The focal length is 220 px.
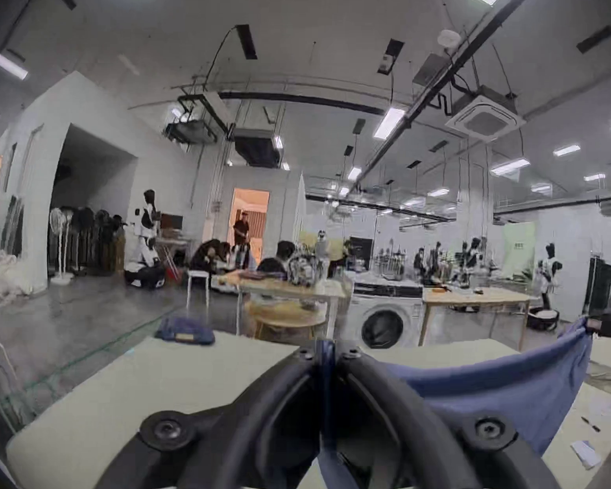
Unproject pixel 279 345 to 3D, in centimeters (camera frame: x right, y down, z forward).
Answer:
(-13.8, 50.8, 104.9)

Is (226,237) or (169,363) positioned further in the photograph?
(226,237)

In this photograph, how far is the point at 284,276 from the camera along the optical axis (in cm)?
191.3

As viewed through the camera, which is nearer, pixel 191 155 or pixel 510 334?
pixel 510 334

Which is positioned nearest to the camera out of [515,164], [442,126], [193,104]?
[515,164]

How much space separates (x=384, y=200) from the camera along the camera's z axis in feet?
27.905

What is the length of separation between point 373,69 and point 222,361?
19.257 feet

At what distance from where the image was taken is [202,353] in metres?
0.817

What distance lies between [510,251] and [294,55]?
22.640 ft

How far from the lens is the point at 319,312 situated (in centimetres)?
205.9

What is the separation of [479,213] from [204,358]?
7615 millimetres

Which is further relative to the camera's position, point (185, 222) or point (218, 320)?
point (185, 222)

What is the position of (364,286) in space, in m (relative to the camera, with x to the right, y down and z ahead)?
(0.429, 0.306, 1.574)

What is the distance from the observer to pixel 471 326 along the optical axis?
2942mm

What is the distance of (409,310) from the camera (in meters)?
1.568

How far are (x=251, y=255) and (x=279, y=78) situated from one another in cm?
456.2

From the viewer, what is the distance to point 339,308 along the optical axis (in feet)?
5.864

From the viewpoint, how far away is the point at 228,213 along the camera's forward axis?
21.254 feet

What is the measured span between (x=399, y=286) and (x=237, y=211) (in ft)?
19.151

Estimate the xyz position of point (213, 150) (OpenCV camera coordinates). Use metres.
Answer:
(-2.682, -2.664, 5.723)

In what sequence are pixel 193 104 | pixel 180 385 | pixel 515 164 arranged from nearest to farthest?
pixel 180 385
pixel 515 164
pixel 193 104

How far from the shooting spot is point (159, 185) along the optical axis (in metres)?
4.601

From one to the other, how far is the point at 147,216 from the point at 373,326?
3506 millimetres
